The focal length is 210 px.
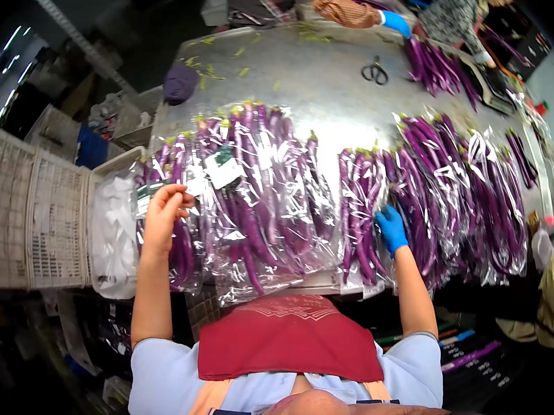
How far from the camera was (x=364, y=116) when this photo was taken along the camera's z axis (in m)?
0.591

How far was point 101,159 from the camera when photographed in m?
1.035

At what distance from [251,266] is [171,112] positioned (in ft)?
2.095

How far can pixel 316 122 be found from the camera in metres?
0.591

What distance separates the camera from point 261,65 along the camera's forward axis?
65.3 cm

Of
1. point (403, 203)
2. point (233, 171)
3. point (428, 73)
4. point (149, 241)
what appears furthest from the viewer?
point (428, 73)

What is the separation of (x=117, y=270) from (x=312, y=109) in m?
0.897

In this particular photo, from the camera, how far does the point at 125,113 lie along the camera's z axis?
1.355m

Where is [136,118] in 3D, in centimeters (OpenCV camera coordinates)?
(-125.1, -80.6, 147.7)

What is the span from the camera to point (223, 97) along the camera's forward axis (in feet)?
2.176

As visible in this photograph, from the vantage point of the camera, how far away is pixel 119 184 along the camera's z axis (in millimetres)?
687

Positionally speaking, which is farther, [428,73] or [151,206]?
[428,73]

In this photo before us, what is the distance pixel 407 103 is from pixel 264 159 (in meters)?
0.589

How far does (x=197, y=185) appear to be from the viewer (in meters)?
0.458

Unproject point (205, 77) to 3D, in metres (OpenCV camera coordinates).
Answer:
(-0.265, -0.487, 0.655)

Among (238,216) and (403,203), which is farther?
(403,203)

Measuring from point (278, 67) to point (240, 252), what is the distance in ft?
2.086

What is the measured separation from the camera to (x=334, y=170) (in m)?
0.548

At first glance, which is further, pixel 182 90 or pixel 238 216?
pixel 182 90

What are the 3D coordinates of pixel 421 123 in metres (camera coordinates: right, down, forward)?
(0.418, -0.242, 0.472)

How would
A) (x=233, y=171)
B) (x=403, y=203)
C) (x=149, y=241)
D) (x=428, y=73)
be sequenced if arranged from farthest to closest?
1. (x=428, y=73)
2. (x=403, y=203)
3. (x=233, y=171)
4. (x=149, y=241)

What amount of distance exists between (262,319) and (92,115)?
2118 millimetres

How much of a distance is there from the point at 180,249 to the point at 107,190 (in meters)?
0.599
